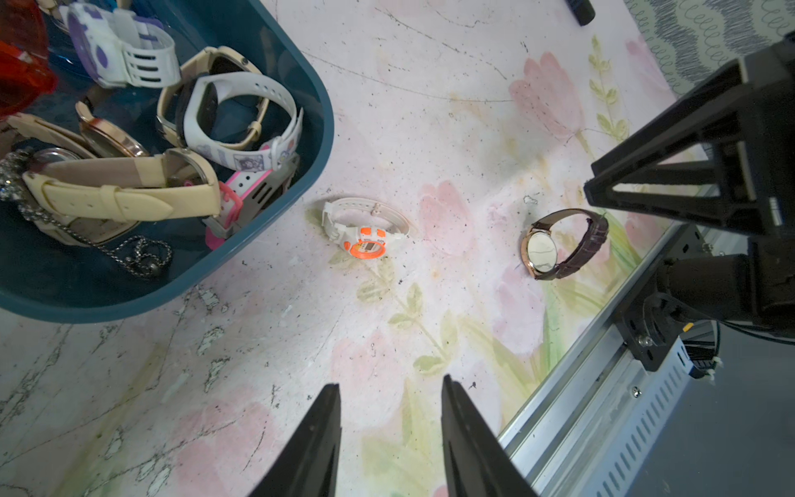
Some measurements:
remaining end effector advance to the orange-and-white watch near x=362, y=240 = 10.7 centimeters
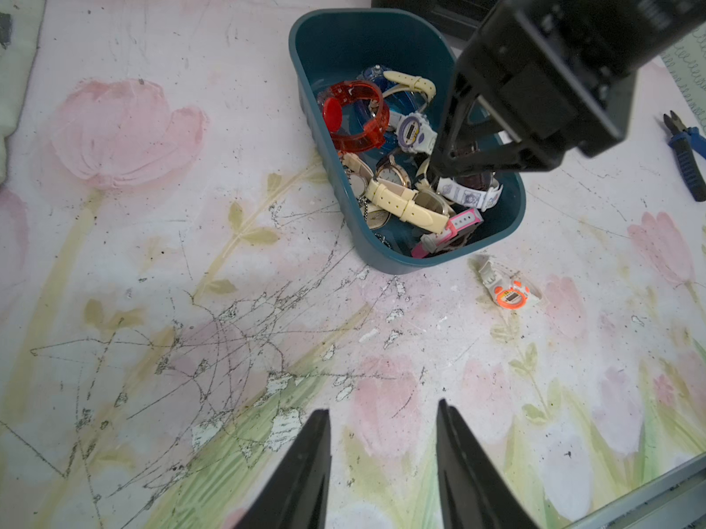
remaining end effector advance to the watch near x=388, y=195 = 17.3 centimeters
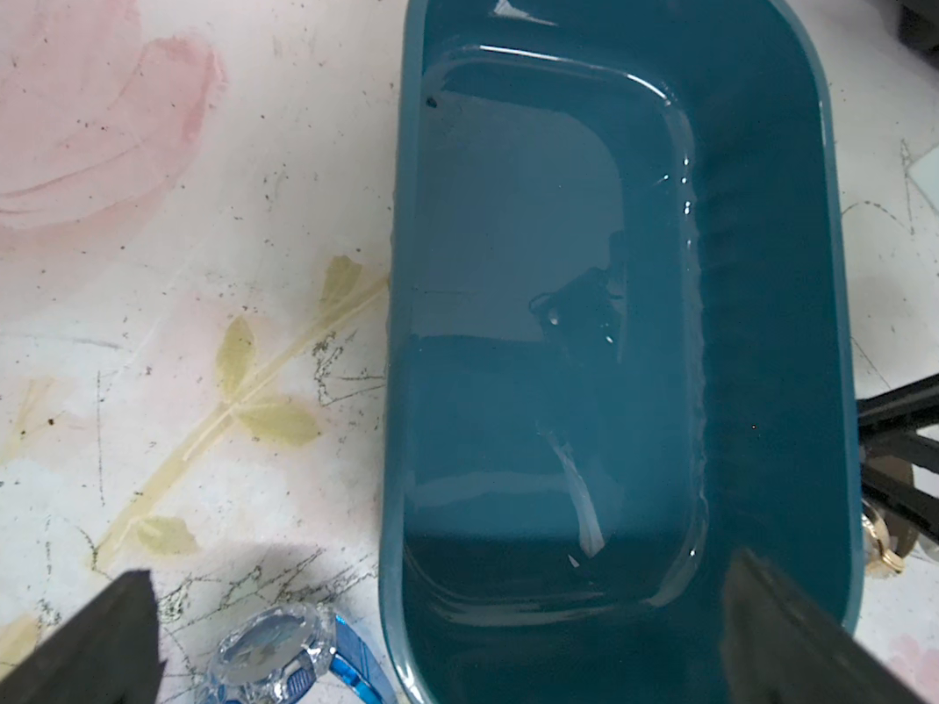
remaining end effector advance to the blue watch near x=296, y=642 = 5.0 centimeters
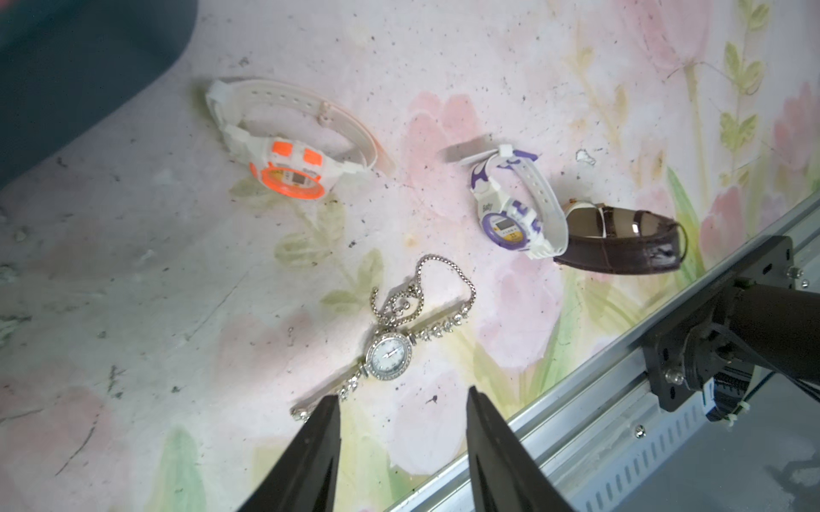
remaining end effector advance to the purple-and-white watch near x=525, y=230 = 7.1 centimeters
